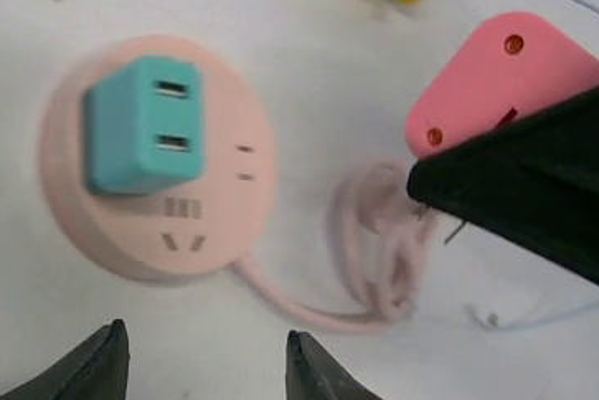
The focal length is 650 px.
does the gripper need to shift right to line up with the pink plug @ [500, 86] yes
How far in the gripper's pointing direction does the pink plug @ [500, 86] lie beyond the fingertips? approximately 90 millimetres
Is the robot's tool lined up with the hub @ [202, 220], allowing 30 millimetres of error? no
